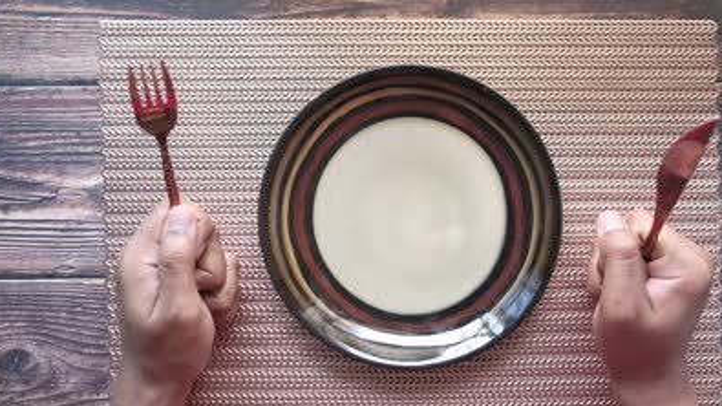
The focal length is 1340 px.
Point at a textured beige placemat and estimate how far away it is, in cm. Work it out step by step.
Location: (567, 108)
Endpoints: (106, 218), (715, 207)
Size in the image = √((715 - 106)² + (218 - 207)²) = 609 px
True size ≈ 45.0 cm
Depth = focal length · true size / size in the image = 1340 · 45.0 / 609 = 99.0 cm
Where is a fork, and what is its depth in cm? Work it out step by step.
Location: (158, 117)
Endpoints: (143, 66), (174, 205)
Size in the image = √((174 - 143)² + (205 - 66)²) = 142 px
True size ≈ 9.4 cm
Depth = focal length · true size / size in the image = 1340 · 9.4 / 142 = 88.7 cm
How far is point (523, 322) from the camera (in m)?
0.990
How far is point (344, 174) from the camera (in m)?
0.977
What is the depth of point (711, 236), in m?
1.001
